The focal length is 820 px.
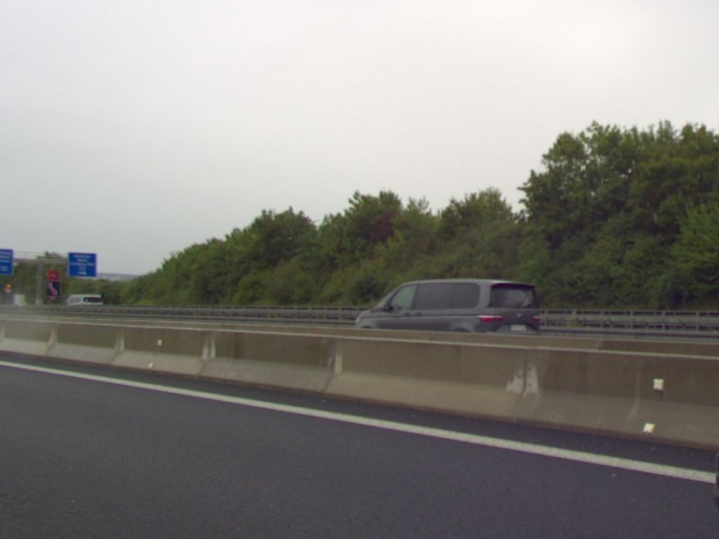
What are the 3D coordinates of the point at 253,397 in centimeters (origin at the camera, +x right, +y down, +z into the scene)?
(-144, 177, 1200)

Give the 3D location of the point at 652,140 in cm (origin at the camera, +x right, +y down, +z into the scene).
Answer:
(2091, -904, 5620)

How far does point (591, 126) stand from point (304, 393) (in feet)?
176

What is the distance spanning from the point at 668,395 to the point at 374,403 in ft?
13.9

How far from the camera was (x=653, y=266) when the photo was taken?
50.1 m

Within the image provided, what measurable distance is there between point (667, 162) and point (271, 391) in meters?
42.3

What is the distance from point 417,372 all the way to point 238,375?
13.3 feet

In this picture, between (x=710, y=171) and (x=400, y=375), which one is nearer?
(x=400, y=375)

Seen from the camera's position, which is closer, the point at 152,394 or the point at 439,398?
the point at 439,398

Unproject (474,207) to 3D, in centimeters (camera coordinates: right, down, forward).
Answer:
(1049, -547, 7341)

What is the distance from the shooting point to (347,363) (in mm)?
11299

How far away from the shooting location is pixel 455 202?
73953 mm

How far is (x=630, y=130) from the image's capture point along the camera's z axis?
56744 millimetres

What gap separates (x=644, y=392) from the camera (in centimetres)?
755

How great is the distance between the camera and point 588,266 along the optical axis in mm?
52441

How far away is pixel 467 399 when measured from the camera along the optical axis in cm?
932

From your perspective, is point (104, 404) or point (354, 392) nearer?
point (354, 392)

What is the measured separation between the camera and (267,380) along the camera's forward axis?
12.7 meters

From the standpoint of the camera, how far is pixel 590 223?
182 ft

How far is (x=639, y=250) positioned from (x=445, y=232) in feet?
82.4

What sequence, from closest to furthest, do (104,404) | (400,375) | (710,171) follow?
1. (400,375)
2. (104,404)
3. (710,171)

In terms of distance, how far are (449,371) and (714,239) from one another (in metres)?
39.2

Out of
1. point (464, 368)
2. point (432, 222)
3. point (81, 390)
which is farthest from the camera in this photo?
point (432, 222)
